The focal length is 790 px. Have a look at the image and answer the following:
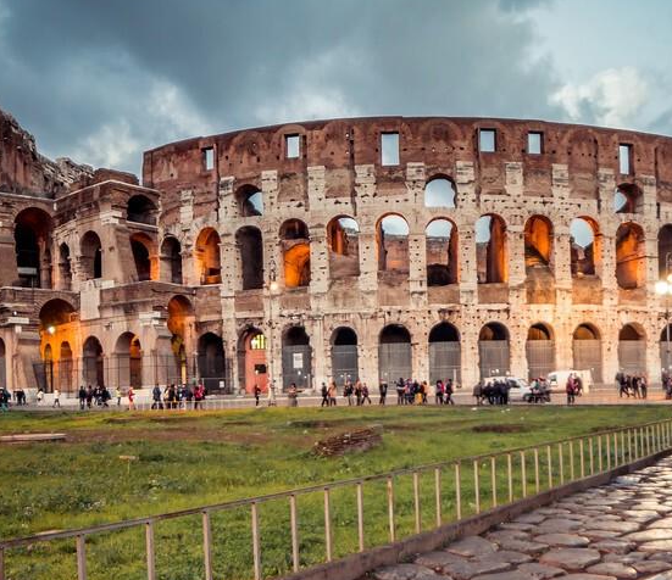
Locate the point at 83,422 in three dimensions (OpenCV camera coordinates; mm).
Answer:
(-6761, 3551, 22430)

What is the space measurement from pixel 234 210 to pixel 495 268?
1194 cm

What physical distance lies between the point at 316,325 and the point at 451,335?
6.07m

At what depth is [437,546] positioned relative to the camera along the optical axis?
522cm

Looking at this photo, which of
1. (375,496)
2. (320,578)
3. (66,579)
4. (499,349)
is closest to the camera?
(320,578)

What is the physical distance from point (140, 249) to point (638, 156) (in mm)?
25114

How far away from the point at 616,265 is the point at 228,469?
30311mm

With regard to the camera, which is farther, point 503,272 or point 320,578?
point 503,272

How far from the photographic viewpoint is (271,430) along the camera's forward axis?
16761 mm

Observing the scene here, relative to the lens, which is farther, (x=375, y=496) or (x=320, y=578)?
(x=375, y=496)

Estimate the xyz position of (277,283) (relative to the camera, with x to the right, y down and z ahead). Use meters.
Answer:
(-2.40, -0.32, 33.83)

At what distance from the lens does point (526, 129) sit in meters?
34.1

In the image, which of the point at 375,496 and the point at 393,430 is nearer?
the point at 375,496

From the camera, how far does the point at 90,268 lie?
38180 mm

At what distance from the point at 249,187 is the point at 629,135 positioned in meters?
17.6

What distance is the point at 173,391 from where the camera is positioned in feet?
98.3

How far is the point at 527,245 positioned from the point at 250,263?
43.9 feet

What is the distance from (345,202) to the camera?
3373cm

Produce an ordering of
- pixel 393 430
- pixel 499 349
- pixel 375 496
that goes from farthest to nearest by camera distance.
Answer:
1. pixel 499 349
2. pixel 393 430
3. pixel 375 496

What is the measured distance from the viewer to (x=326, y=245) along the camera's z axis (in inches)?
1340

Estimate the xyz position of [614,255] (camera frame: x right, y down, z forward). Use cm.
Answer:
(1250, -156, 3421)

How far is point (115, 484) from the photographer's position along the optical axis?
931 cm

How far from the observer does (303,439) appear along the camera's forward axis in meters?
14.5
